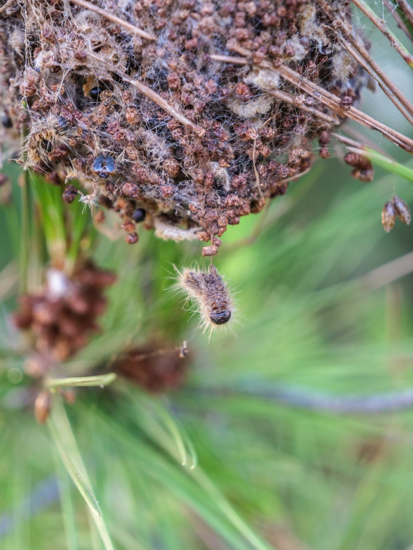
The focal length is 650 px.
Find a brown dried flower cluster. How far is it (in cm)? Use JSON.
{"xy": [62, 315], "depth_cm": 17.1}
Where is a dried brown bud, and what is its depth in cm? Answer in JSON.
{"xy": [42, 406], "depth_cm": 16.0}
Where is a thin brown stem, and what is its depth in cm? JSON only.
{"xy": [155, 98], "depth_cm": 12.4}
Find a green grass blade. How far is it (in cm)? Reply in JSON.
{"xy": [82, 381], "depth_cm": 12.6}
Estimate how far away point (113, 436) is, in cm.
17.0
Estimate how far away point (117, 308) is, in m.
0.182
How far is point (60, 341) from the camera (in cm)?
17.4
